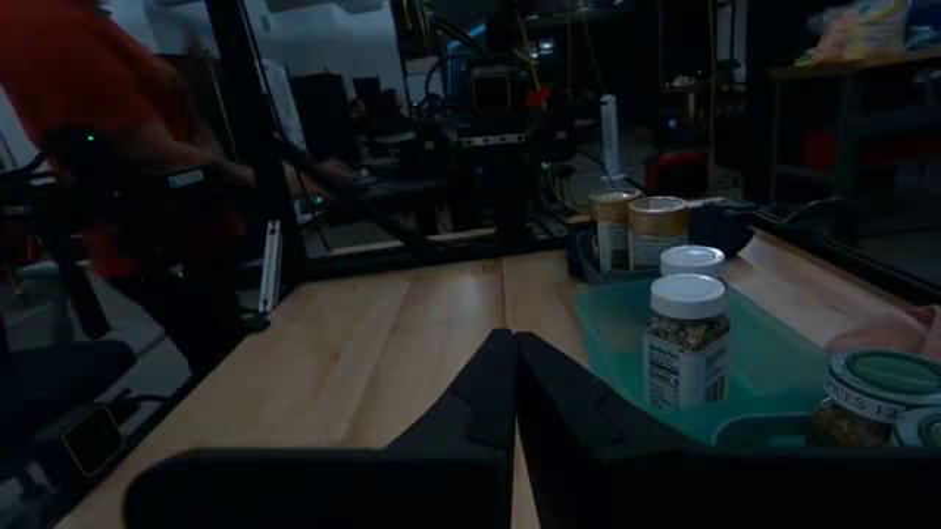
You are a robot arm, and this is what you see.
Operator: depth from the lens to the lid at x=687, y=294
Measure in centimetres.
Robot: around 29.6 centimetres
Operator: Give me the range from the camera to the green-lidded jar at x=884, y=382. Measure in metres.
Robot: around 0.185 metres
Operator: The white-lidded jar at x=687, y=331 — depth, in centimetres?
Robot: around 29.5 centimetres
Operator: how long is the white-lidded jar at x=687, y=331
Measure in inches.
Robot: around 3.4 inches
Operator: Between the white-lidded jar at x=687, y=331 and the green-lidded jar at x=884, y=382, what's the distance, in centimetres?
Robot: around 11.4 centimetres
